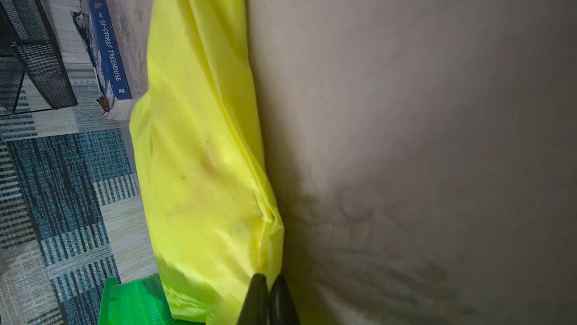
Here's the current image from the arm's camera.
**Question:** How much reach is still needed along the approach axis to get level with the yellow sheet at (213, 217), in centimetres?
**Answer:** 3.5 cm from the fingertips.

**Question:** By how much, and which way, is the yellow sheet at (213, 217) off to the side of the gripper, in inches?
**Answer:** Close to 1.3 in to the left.

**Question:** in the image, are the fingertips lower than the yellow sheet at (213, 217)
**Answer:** Yes.

